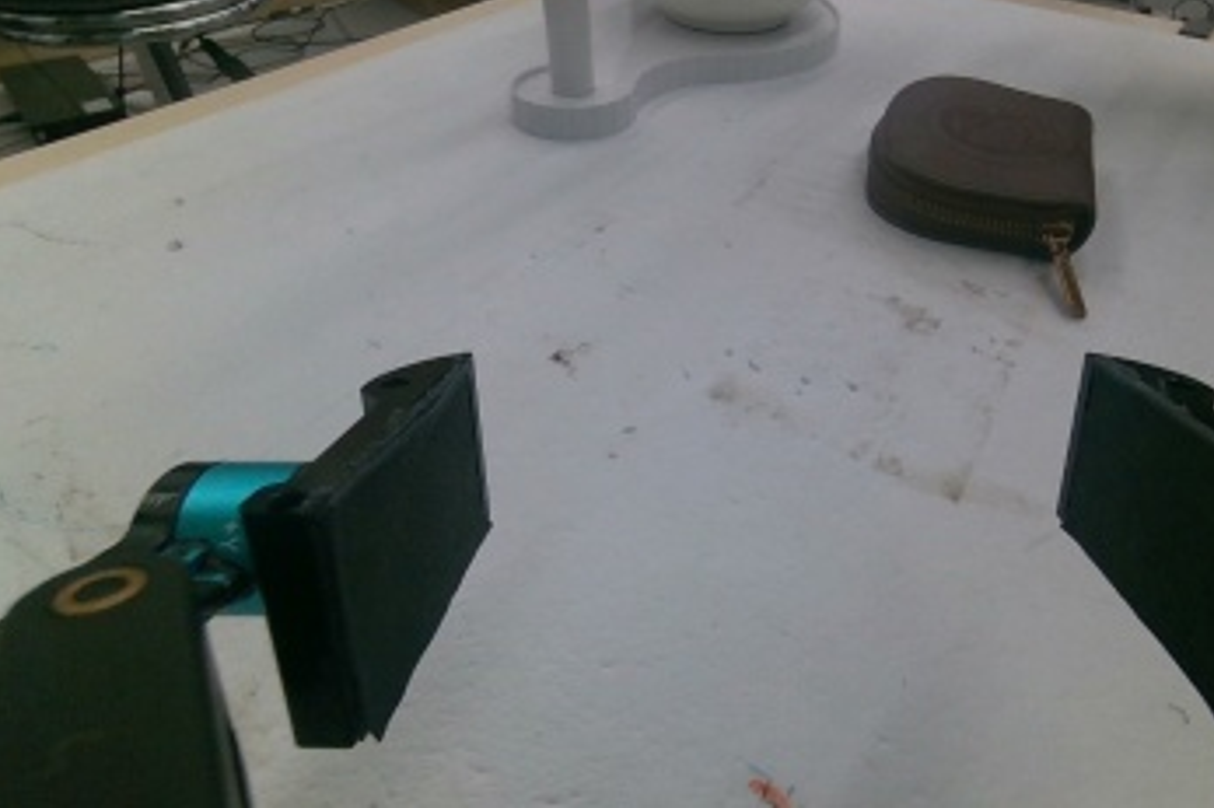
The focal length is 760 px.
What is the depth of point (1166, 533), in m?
0.086
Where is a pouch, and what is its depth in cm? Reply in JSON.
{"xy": [977, 162], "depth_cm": 28.5}
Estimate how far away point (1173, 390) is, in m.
0.089
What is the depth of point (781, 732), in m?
0.149
